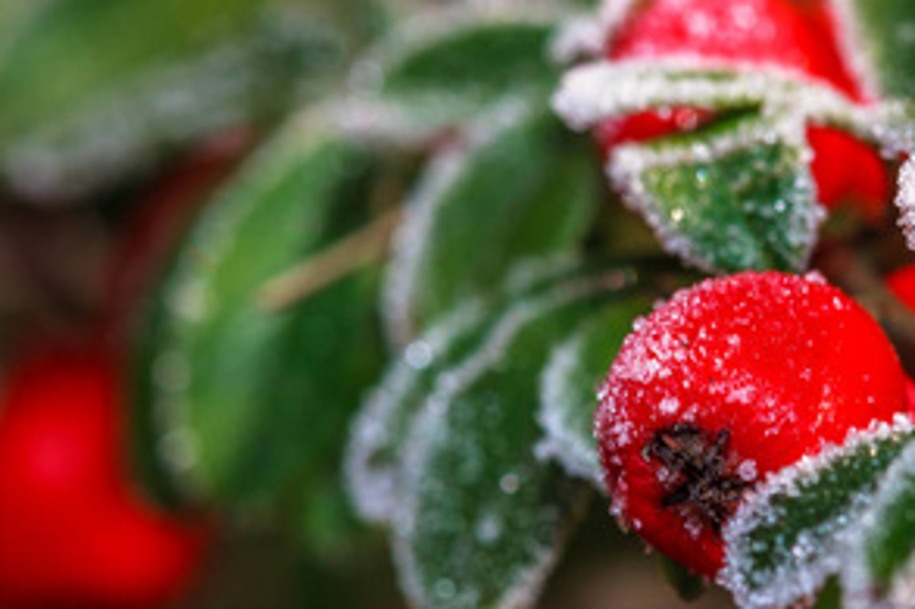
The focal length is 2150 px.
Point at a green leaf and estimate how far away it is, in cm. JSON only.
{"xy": [257, 351], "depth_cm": 10.3}
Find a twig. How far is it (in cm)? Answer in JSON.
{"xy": [329, 263], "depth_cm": 10.1}
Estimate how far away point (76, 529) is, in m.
0.129
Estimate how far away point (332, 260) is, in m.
0.101
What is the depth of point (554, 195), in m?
0.091
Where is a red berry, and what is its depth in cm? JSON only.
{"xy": [735, 401], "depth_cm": 6.6}
